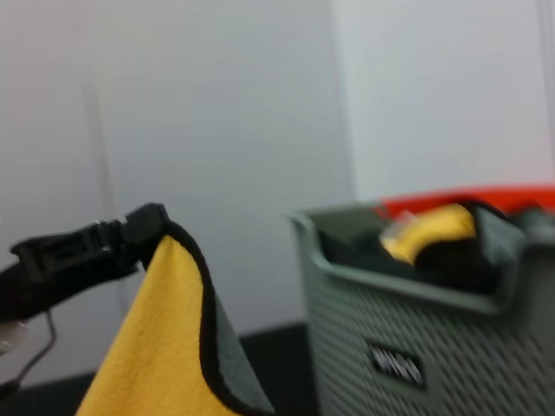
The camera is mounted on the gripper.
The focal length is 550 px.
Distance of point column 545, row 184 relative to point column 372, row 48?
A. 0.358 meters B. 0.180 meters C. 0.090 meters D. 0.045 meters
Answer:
A
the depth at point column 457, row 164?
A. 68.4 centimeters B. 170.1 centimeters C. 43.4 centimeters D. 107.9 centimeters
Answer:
A
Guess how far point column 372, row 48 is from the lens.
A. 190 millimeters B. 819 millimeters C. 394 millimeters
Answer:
B
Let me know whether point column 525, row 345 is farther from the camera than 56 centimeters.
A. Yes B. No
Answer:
B
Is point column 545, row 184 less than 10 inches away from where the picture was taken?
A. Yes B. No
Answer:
B
